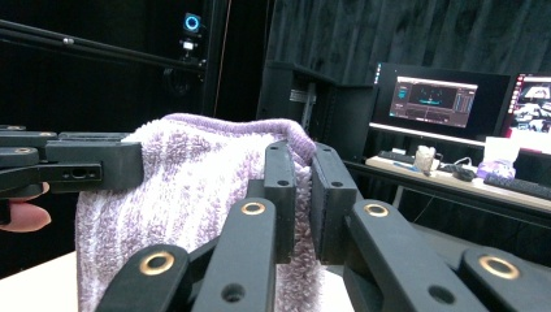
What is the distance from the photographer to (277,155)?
10.1 centimetres

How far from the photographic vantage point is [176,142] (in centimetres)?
14.5

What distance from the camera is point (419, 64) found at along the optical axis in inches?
74.49

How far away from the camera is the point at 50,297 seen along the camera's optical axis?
432 mm

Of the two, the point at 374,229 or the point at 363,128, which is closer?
the point at 374,229

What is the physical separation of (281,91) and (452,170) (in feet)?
3.183

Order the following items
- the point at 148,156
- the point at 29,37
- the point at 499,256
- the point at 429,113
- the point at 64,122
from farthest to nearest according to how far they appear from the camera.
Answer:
the point at 429,113 > the point at 64,122 > the point at 29,37 > the point at 148,156 > the point at 499,256

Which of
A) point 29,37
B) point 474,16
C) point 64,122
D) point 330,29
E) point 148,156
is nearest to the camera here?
point 148,156

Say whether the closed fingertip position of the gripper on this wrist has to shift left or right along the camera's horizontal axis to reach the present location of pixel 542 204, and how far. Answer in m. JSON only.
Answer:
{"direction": "right", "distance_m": 0.926}

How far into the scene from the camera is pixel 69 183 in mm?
131

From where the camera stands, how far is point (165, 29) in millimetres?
1278

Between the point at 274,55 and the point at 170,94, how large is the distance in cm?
121.3

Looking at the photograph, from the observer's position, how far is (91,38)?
103.4 cm

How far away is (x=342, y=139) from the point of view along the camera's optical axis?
184.9cm

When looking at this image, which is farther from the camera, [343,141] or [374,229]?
[343,141]

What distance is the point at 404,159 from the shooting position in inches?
55.78

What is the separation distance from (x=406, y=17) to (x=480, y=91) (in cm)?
81.4

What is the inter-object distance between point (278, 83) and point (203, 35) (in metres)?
0.483

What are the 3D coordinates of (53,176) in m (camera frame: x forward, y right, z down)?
(0.125, -0.099, 0.009)

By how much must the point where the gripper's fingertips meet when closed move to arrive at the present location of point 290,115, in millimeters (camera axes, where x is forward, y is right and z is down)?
(2097, 112, -324)

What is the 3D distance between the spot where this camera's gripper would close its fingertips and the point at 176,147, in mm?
69

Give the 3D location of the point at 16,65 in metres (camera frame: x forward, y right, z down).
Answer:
(0.883, -0.814, -0.283)

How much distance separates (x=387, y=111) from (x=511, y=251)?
1127 mm

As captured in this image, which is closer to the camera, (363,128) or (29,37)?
(29,37)

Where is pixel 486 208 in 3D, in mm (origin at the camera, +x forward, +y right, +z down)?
(955, 722, 180)

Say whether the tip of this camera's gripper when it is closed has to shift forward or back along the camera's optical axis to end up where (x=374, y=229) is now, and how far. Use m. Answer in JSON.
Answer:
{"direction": "back", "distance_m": 0.048}

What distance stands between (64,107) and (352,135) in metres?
1.422
